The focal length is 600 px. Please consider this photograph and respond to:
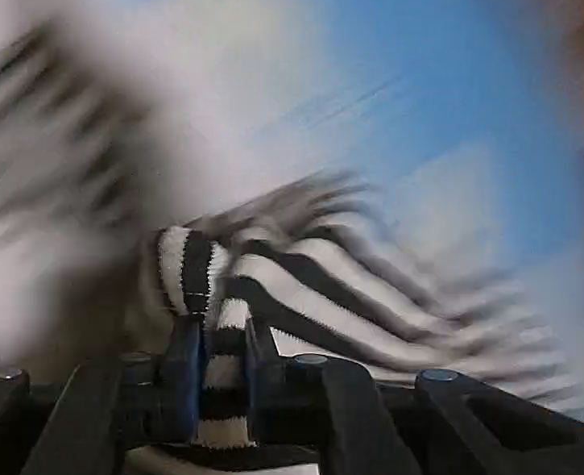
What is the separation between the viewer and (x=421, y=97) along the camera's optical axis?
55.7cm

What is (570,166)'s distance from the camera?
3.420 feet

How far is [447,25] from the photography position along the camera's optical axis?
2.176 ft

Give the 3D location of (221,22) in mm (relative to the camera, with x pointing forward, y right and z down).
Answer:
(352, -42, -132)

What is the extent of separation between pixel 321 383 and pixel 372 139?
38.5cm

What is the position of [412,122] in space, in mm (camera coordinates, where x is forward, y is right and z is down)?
(531, 110, -102)

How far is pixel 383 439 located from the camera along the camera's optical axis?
78 millimetres

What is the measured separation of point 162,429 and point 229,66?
287 millimetres

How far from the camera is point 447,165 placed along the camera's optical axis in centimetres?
57.2

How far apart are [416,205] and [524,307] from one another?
0.270m

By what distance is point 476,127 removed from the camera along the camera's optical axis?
66.3 cm

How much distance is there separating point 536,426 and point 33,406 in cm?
7.7

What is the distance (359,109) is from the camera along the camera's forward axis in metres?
0.463

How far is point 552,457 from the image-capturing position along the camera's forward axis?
0.070 m

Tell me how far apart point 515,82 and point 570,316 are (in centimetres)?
36.4

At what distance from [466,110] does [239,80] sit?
373 millimetres

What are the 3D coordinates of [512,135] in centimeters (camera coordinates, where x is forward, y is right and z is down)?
(77.0, 30.1, -13.2)

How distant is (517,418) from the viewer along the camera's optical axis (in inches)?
3.33
